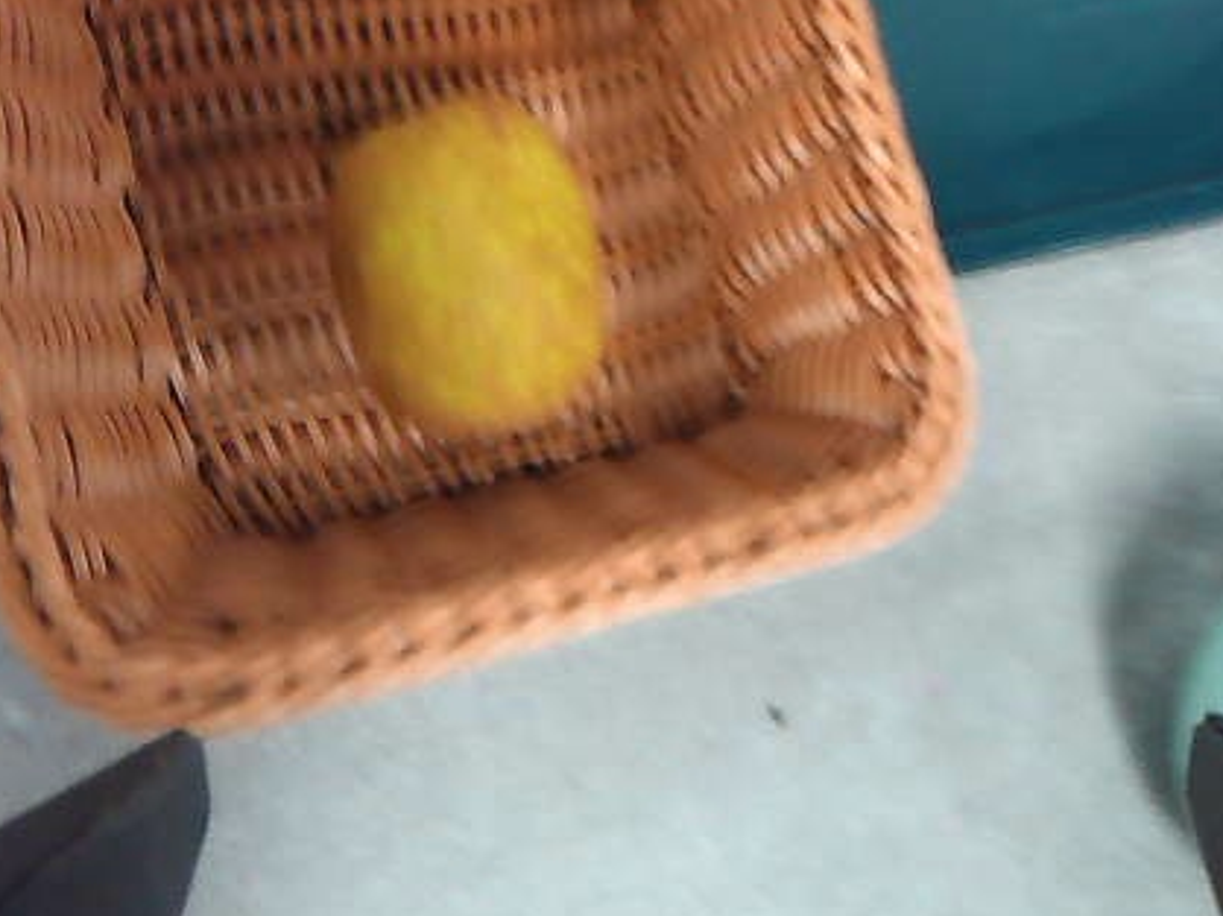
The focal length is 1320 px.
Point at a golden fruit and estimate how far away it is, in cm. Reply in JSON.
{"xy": [469, 264], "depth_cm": 26.8}
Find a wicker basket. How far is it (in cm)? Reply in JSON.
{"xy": [841, 291], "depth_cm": 29.7}
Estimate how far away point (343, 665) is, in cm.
24.7
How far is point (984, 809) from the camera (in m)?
0.340
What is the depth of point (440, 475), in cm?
30.5
